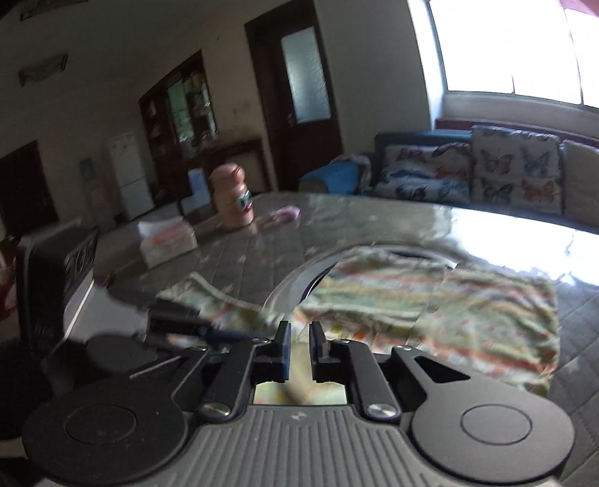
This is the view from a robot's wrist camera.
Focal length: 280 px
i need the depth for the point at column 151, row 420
about 1.8 inches
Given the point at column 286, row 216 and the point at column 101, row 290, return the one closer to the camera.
the point at column 101, row 290
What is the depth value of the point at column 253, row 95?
about 103.4 inches
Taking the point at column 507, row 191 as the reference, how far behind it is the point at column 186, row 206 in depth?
about 104.2 inches
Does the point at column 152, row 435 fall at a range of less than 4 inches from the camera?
yes
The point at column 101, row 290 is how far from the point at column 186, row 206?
about 161.1 inches
